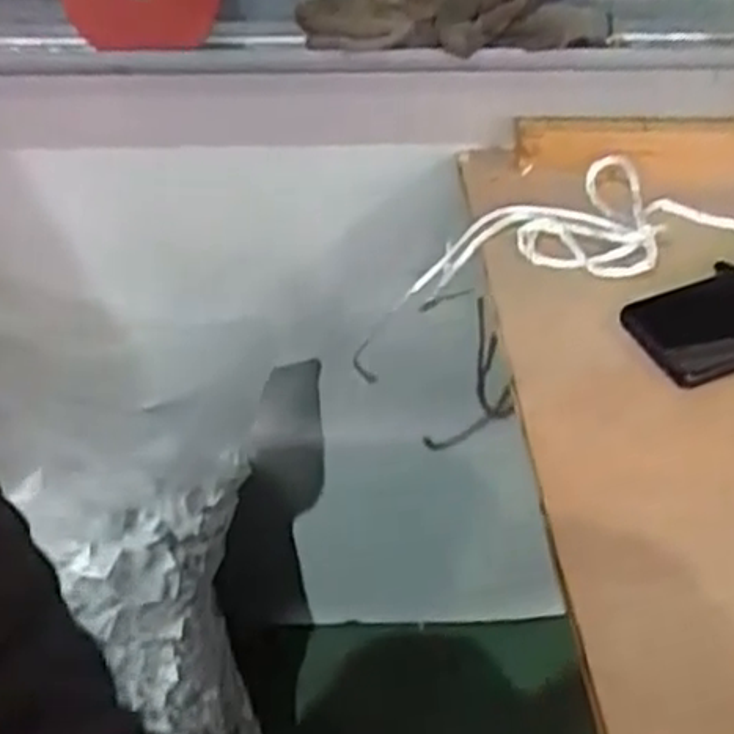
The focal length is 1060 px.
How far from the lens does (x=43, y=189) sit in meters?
0.81

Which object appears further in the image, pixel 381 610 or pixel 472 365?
pixel 381 610

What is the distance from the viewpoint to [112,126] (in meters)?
0.80

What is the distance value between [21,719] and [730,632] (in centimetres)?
33.9

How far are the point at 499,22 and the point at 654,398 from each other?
31.4cm

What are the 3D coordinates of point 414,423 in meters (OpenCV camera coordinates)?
(0.044, 0.053, 0.991)

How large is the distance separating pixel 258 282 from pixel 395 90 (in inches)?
8.14

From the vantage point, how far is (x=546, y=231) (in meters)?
0.73

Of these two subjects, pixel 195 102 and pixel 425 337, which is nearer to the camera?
pixel 195 102

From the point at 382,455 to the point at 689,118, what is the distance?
16.21 inches

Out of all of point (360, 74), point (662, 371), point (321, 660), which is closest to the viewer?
point (662, 371)

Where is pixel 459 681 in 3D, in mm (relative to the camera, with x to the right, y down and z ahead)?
(100, 340, 1142)

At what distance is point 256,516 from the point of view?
3.396 feet

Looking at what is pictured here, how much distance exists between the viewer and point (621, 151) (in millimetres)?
802

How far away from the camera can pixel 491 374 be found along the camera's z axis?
3.187 feet

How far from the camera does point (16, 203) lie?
2.680 feet

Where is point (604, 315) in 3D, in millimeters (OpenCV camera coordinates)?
(152, -33, 678)

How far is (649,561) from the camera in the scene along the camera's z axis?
0.52m

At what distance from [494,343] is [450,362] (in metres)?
0.05

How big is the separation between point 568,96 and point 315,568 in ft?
1.82

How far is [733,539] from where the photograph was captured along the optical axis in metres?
0.54

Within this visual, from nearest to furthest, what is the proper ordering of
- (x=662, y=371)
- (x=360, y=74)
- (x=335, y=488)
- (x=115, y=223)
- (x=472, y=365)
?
(x=662, y=371), (x=360, y=74), (x=115, y=223), (x=472, y=365), (x=335, y=488)
